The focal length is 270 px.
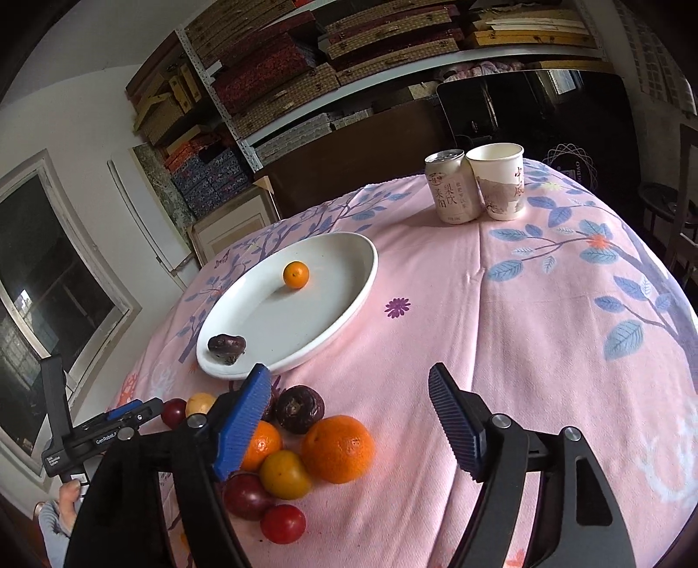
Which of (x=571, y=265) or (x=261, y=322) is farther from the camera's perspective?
(x=261, y=322)

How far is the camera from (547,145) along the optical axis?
2.365 ft

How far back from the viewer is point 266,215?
4.019 feet

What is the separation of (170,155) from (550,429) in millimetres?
1912

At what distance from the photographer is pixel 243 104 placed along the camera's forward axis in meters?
0.885

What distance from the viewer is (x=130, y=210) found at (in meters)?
1.057

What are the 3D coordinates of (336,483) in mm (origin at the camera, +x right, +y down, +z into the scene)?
(-9, 113, 136)

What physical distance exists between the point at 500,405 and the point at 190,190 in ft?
5.832

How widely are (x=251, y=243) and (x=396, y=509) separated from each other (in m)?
0.625

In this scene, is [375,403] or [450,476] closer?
[450,476]

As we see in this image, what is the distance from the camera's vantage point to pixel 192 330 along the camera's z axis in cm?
42.9

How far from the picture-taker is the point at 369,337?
0.246 meters

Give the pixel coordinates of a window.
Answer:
(48, 280)

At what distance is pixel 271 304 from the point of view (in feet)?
1.180

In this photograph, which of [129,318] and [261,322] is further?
[129,318]

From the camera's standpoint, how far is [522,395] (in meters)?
0.140

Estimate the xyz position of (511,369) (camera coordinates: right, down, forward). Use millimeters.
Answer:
(111, 49, 157)

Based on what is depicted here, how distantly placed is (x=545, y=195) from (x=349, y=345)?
31.7cm
